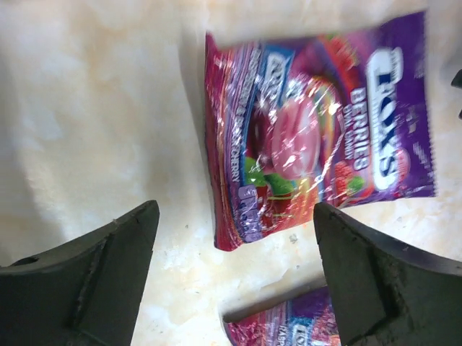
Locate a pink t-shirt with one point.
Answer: pink t-shirt not visible
Point to a purple packet, then give the depth in centimetres.
Answer: 317,136, 17.7 cm
